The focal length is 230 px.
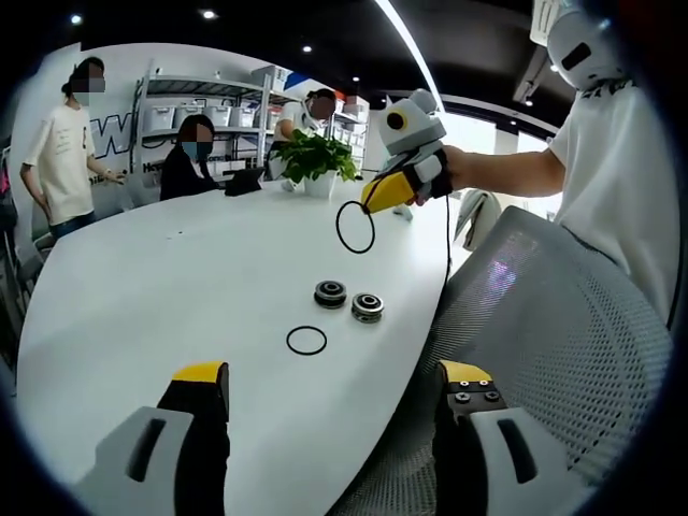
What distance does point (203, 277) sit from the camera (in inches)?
12.85

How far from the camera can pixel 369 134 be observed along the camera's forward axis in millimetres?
4914

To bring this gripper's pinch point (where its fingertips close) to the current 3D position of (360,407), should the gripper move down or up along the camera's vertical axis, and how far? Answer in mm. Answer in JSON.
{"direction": "down", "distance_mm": 70}

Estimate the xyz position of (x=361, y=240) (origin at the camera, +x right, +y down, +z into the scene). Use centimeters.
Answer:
(5.1, -5.1, 54.7)

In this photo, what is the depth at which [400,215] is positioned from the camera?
0.836m

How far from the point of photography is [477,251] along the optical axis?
0.354 metres

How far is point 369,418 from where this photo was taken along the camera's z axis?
15.9 cm

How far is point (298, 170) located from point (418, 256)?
0.671 metres

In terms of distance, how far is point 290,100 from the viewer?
2544 mm

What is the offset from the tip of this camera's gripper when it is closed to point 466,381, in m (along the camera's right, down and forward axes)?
(0.053, -0.005, -0.035)

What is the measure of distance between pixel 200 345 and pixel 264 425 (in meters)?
0.119

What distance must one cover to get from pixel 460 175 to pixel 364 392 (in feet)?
0.957

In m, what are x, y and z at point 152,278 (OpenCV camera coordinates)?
(-0.329, 0.030, 0.297)

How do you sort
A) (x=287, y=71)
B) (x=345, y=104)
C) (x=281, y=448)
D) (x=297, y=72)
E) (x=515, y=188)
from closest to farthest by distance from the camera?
1. (x=281, y=448)
2. (x=515, y=188)
3. (x=287, y=71)
4. (x=297, y=72)
5. (x=345, y=104)

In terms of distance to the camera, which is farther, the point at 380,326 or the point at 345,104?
the point at 345,104

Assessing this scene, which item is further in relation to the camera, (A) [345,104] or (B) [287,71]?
(A) [345,104]

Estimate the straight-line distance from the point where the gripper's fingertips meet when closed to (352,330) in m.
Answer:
0.150

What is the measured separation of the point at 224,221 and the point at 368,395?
596mm

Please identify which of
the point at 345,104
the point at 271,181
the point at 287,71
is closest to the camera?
the point at 271,181

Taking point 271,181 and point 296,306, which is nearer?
point 296,306

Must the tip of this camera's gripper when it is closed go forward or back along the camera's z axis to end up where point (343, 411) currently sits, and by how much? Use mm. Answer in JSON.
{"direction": "forward", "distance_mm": 50}

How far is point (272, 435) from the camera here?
0.444 feet

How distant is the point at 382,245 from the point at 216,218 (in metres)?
0.492

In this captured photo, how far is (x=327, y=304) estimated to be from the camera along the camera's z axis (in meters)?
0.296

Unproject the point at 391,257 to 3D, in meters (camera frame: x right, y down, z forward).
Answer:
(0.108, -0.009, 0.470)

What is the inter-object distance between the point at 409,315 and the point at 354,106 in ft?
15.942

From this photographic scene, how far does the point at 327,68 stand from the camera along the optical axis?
123.83 inches
